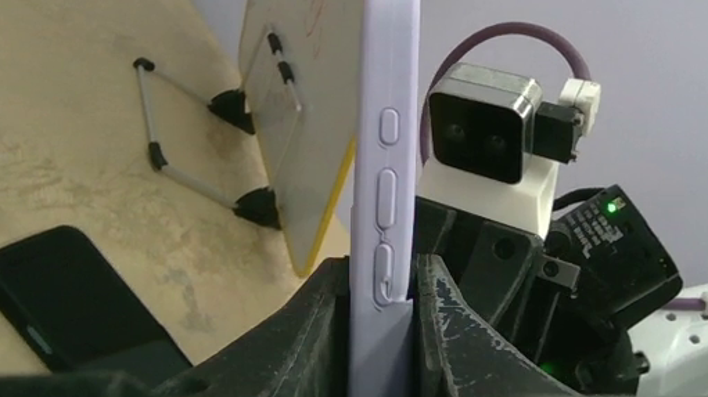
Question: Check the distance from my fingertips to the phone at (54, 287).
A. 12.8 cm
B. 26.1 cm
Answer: B.

